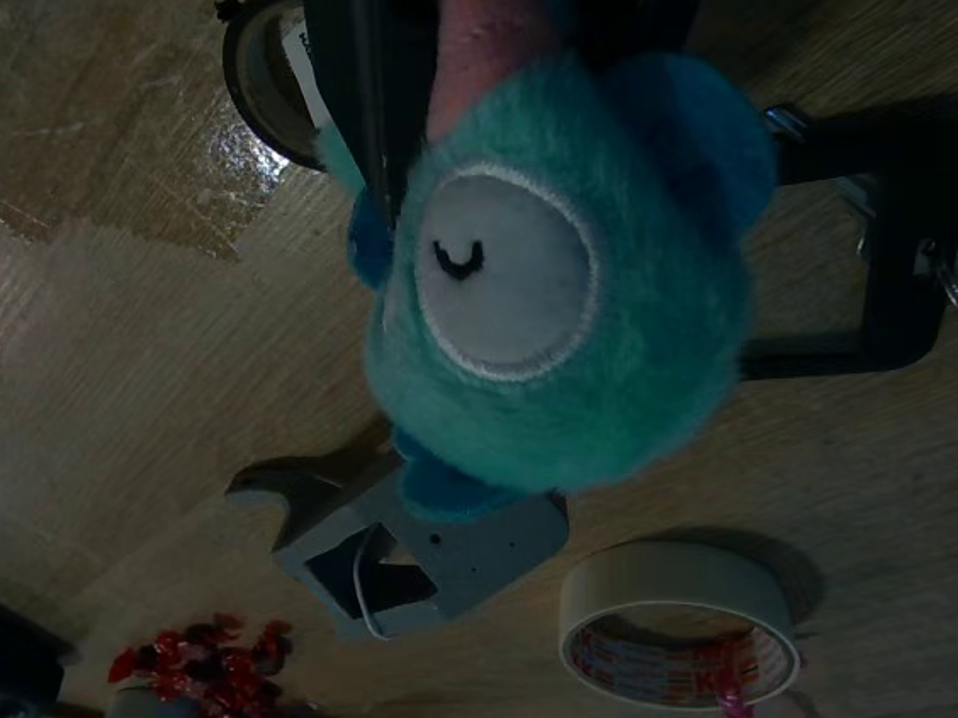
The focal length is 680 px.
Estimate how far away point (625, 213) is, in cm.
6.2
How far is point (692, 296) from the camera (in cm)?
6.4
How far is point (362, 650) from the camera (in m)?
0.39
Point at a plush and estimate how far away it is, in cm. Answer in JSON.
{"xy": [559, 277], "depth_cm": 6.2}
